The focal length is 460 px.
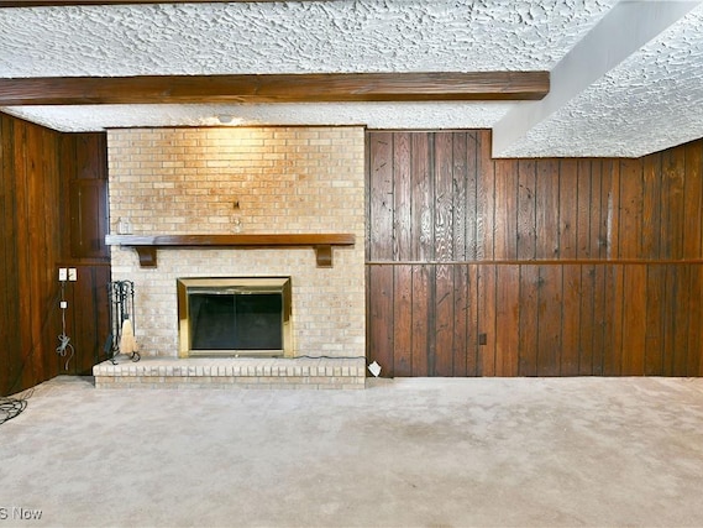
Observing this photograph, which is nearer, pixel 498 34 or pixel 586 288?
pixel 498 34

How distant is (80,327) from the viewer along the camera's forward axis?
14.8 ft

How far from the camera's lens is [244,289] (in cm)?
420

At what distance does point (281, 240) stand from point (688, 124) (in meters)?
3.11

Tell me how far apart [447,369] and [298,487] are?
2255 mm

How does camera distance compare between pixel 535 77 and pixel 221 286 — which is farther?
pixel 221 286

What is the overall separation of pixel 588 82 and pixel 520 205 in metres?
2.05

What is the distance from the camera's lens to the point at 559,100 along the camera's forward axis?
8.45ft

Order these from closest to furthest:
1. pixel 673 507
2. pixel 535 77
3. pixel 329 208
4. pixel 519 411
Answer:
pixel 673 507, pixel 535 77, pixel 519 411, pixel 329 208

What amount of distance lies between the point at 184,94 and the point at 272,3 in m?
1.13

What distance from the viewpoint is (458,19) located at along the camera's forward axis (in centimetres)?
207

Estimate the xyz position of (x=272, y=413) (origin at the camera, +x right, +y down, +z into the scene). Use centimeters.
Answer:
(-57, 109, 335)

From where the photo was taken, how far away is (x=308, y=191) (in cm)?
413

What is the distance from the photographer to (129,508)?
222cm

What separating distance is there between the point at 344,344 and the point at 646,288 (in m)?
2.87

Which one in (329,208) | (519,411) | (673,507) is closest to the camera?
(673,507)

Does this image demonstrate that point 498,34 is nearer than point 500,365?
Yes

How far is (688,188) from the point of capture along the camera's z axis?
13.4 ft

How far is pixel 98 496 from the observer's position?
2328 mm

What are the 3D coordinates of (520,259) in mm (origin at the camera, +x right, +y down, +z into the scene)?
(1586, -46, 4217)

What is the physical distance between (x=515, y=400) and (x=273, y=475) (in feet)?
6.77

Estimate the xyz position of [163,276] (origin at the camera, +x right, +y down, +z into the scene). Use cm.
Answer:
(-172, 11, 425)

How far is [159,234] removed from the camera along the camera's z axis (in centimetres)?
416
